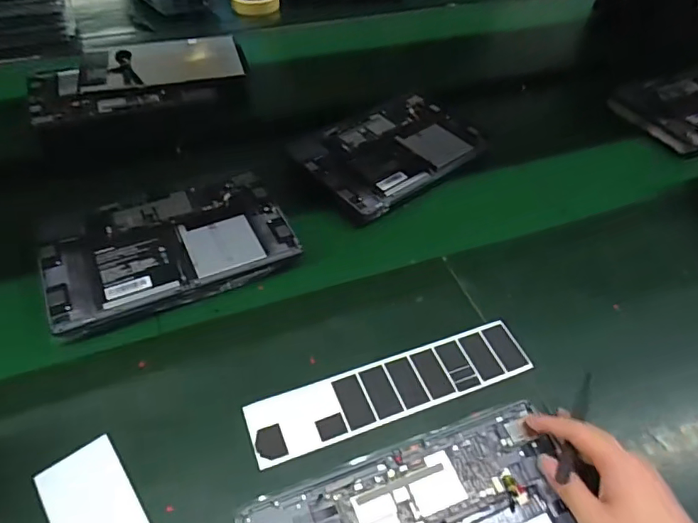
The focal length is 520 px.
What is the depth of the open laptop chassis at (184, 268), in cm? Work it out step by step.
Edges: (42, 288), (281, 210)
Actual size ~ 27.2 cm
Size in the image = sqrt((281 - 42)**2 + (288 - 210)**2) = 251 px
Depth = focal length * actual size / size in the image = 520 * 27.2 / 251 = 56.4 cm
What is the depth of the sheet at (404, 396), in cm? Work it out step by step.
Edges: (250, 438), (521, 347)
Actual size ~ 26.2 cm
Size in the image = sqrt((521 - 250)**2 + (438 - 347)**2) = 286 px
Depth = focal length * actual size / size in the image = 520 * 26.2 / 286 = 47.6 cm
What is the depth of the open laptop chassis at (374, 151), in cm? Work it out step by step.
Edges: (332, 198), (461, 118)
Actual size ~ 20.1 cm
Size in the image = sqrt((461 - 332)**2 + (198 - 118)**2) = 152 px
Depth = focal length * actual size / size in the image = 520 * 20.1 / 152 = 68.8 cm
